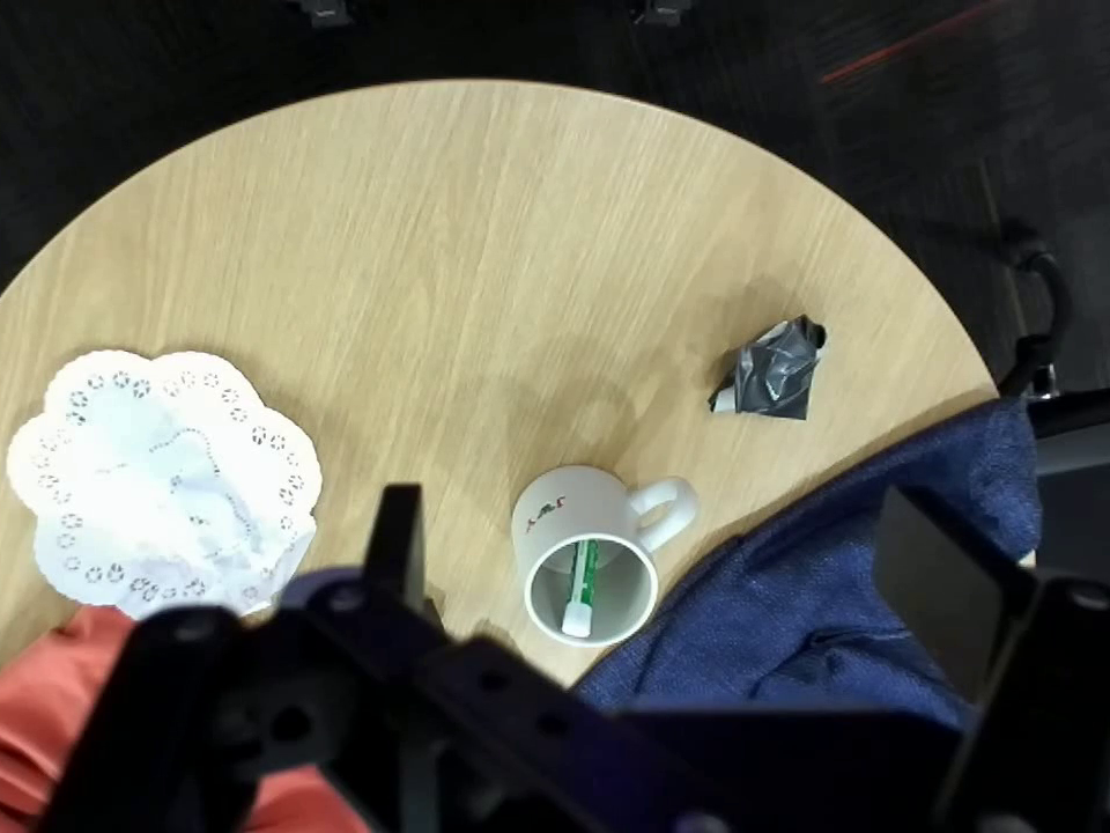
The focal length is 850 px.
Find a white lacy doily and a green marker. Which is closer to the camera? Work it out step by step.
White lacy doily: at (165, 478), depth ≈ 61.9 cm
Green marker: at (582, 576), depth ≈ 56.1 cm
Compare the depths: 56.1 < 61.9
Closer to the camera: green marker
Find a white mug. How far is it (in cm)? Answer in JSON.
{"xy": [577, 507], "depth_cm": 57.5}
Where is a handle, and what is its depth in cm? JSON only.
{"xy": [670, 489], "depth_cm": 57.8}
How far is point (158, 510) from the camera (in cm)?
62.3
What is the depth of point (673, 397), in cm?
62.0
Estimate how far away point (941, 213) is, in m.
1.359
